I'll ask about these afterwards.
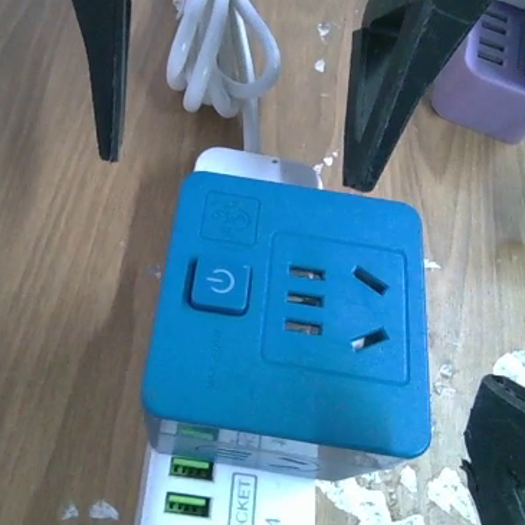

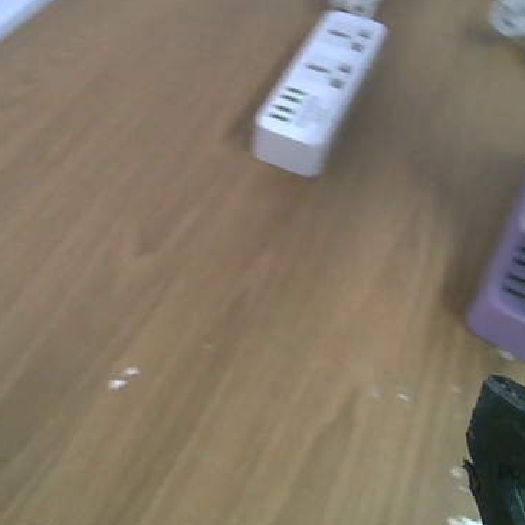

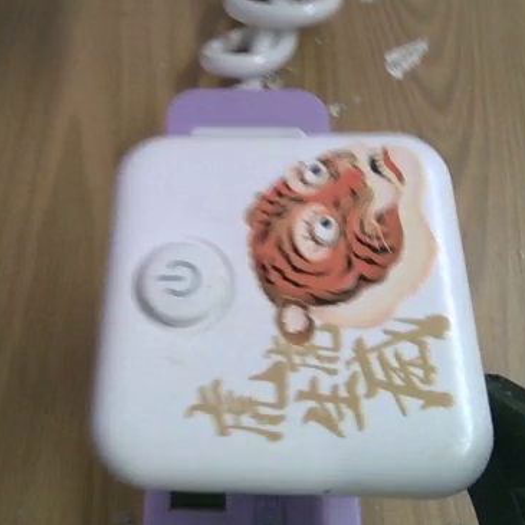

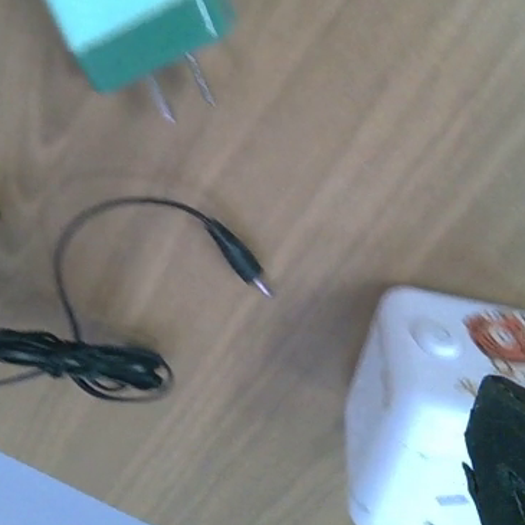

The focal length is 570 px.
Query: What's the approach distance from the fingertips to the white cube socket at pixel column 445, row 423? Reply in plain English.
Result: In the pointing direction, the distance still to close between the jaws and the white cube socket at pixel column 445, row 423 is 1.4 in.
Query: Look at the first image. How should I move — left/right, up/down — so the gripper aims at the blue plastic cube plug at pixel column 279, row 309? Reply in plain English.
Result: In the plane perpendicular to the gripper's axis, the tool must move to align with the blue plastic cube plug at pixel column 279, row 309 by 0.7 in to the right and 0.0 in up.
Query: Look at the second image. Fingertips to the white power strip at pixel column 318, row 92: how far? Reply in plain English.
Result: The distance separating the white power strip at pixel column 318, row 92 from the fingertips is 13.4 in.
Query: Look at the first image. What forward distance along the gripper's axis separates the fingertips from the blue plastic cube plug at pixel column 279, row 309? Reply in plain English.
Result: The fingertips would come level with the blue plastic cube plug at pixel column 279, row 309 after a forward move of 1.2 in.
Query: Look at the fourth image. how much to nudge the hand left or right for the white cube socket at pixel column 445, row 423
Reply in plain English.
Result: Centering the tool tip on the white cube socket at pixel column 445, row 423 calls for a sideways translation of 2.5 in to the right.
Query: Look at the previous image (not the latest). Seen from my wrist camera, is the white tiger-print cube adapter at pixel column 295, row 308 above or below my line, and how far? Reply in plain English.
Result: From the hand camera's perspective, the white tiger-print cube adapter at pixel column 295, row 308 is offset from the gripper centerline by 0.9 in up.
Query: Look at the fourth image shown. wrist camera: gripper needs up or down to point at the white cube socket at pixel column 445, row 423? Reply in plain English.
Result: In the wrist camera frame, the gripper points at the white cube socket at pixel column 445, row 423 by going down.
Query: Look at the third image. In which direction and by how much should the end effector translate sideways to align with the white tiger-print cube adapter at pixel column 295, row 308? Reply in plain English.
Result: The arm's lateral step to align the jaws with the white tiger-print cube adapter at pixel column 295, row 308 is 0.5 in to the right.
